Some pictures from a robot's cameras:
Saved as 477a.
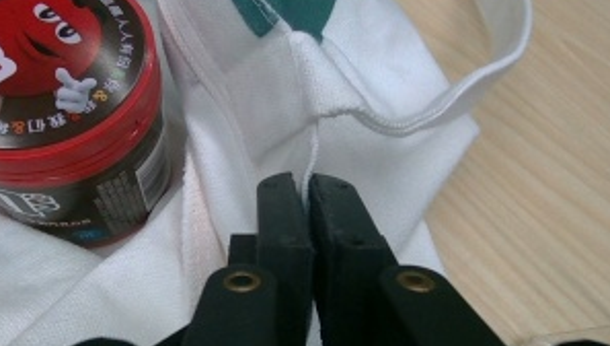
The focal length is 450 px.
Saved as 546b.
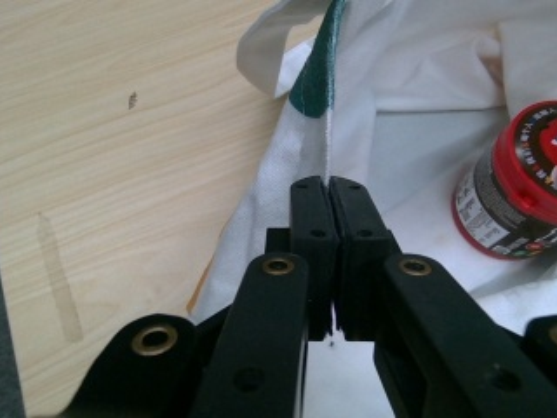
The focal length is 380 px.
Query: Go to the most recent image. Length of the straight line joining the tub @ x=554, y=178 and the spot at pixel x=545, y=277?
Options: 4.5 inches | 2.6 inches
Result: 2.6 inches
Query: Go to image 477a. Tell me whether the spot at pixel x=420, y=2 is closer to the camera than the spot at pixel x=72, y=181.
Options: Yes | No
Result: No
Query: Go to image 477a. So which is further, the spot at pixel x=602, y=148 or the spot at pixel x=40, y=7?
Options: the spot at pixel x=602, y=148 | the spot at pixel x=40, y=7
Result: the spot at pixel x=602, y=148
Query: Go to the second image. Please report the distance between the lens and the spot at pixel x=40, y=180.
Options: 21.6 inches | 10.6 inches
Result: 10.6 inches
